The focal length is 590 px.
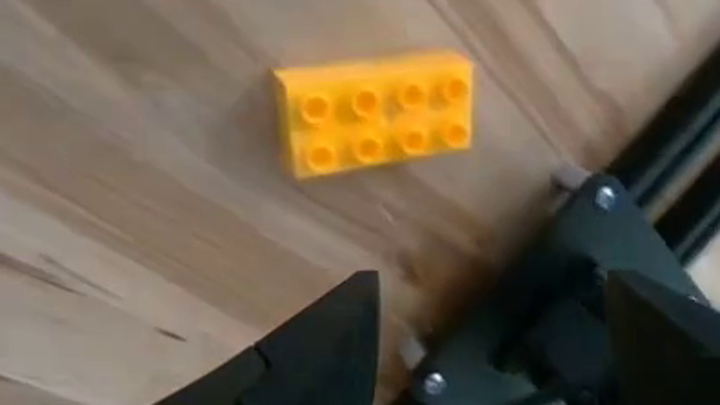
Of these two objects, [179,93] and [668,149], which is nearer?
[179,93]

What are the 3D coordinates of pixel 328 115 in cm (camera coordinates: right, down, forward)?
(-0.9, -2.7, 18.5)

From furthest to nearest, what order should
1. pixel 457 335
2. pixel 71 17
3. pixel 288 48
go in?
pixel 457 335 → pixel 288 48 → pixel 71 17

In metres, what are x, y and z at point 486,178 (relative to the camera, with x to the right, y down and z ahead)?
(0.054, -0.010, 0.244)

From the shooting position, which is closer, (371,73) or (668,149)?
(371,73)

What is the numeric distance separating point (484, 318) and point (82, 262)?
0.150 metres

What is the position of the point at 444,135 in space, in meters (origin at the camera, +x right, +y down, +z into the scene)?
(0.030, -0.023, 0.202)

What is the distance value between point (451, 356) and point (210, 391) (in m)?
0.195

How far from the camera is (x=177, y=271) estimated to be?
0.217 metres

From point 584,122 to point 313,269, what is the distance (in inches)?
5.21

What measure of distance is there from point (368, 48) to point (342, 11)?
15mm

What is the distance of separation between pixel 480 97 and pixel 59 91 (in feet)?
0.463

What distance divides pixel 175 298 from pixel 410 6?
0.132 metres

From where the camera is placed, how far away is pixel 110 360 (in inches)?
8.78

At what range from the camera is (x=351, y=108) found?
189 mm

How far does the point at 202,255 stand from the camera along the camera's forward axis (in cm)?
21.8

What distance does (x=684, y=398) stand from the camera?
0.073 m

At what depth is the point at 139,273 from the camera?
213mm

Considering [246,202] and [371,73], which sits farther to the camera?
[246,202]

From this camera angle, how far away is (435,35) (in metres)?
0.210

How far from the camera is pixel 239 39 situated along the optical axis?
190 mm

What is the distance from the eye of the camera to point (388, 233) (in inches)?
9.42

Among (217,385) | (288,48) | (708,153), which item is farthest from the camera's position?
(708,153)
